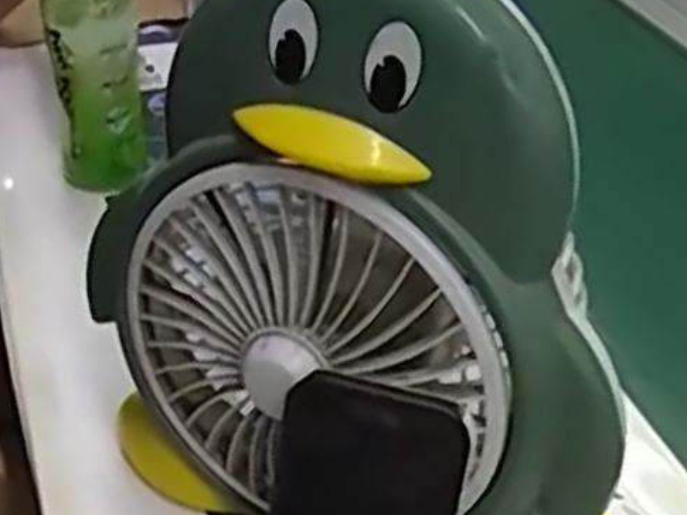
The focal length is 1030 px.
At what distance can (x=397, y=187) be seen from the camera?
0.39 metres

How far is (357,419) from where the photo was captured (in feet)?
2.00

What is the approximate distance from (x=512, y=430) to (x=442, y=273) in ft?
0.23

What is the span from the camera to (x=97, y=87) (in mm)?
701

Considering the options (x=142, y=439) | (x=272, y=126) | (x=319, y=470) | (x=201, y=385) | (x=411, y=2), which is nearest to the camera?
(x=411, y=2)

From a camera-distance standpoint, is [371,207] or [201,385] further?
[201,385]

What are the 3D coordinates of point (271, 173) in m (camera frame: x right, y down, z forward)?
(-0.029, -0.034, 0.411)

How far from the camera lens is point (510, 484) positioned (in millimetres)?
427

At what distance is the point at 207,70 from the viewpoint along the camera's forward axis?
41.5cm

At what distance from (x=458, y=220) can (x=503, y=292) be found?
3.2 centimetres

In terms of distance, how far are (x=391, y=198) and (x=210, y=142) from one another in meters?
0.08

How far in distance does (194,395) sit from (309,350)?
84 mm

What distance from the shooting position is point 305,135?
39.2cm

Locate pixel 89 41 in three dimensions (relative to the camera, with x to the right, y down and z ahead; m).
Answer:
(-0.170, -0.145, 0.679)

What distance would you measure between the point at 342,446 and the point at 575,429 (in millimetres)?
220

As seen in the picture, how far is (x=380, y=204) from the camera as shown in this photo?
15.47 inches

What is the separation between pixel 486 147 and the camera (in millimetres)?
365

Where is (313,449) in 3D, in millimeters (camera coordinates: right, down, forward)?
(-18, 114, 610)

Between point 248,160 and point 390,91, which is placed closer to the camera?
point 390,91

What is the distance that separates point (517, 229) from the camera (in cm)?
37.7

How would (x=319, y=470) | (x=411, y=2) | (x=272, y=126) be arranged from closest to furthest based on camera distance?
1. (x=411, y=2)
2. (x=272, y=126)
3. (x=319, y=470)

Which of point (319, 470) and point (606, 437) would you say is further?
point (319, 470)

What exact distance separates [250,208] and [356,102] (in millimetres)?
68
